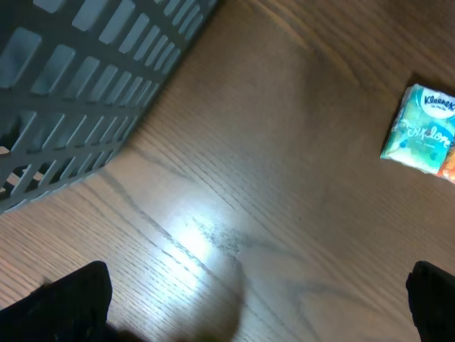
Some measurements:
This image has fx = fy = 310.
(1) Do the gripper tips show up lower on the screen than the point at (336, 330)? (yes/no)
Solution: No.
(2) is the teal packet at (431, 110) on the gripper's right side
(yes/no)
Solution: Yes.
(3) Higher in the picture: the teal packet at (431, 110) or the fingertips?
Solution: The teal packet at (431, 110).
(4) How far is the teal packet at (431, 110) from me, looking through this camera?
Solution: 28.4 cm.
